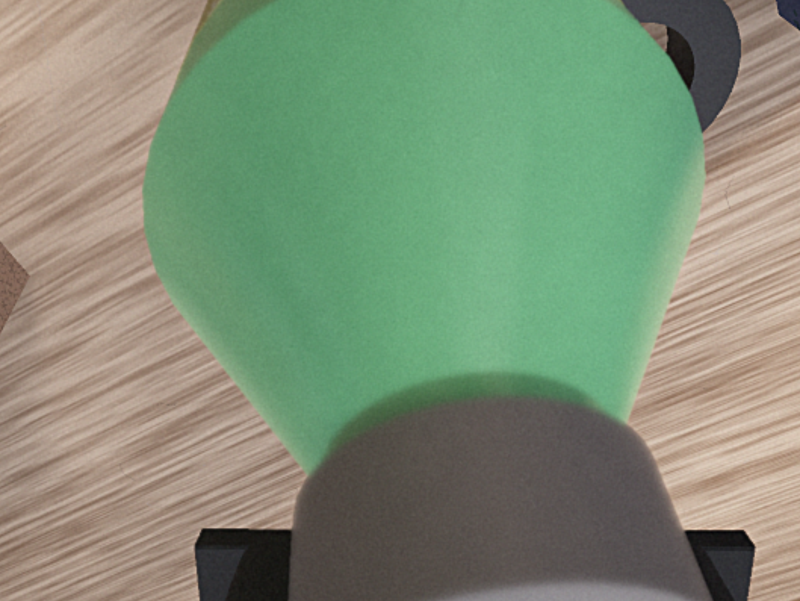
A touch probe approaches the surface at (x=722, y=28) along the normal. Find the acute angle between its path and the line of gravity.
0°

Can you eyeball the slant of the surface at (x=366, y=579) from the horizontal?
90°

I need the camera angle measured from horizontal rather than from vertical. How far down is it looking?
46°

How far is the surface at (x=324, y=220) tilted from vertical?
33°

